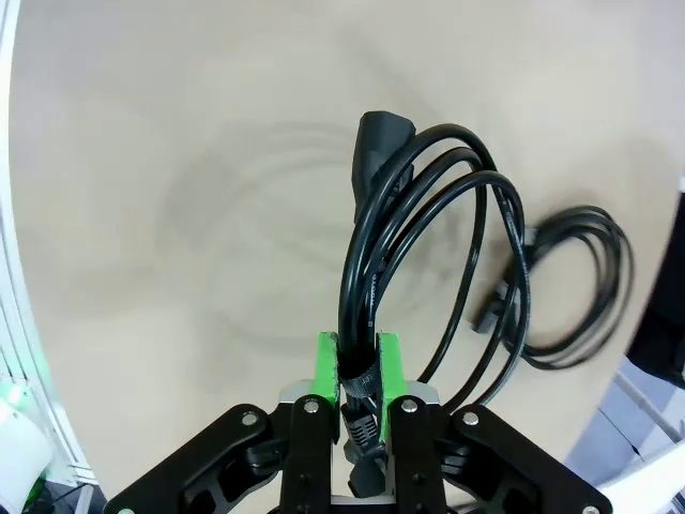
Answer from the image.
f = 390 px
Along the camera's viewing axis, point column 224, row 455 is 4in out.
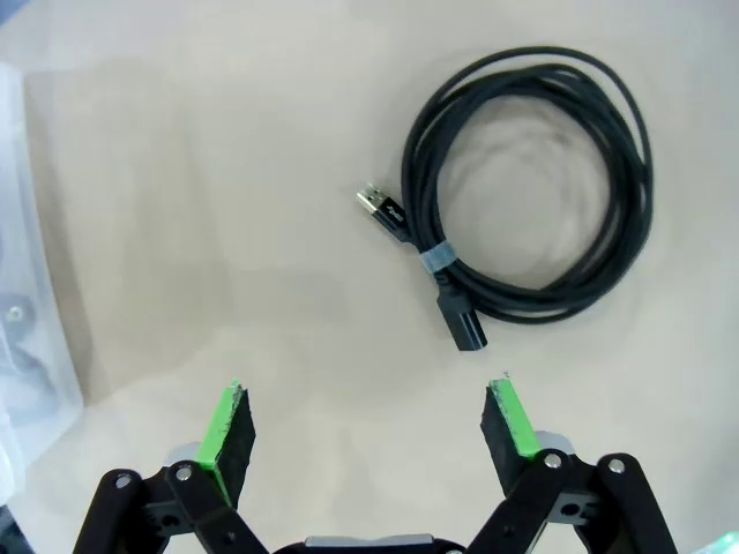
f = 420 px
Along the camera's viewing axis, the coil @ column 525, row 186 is 8in out.
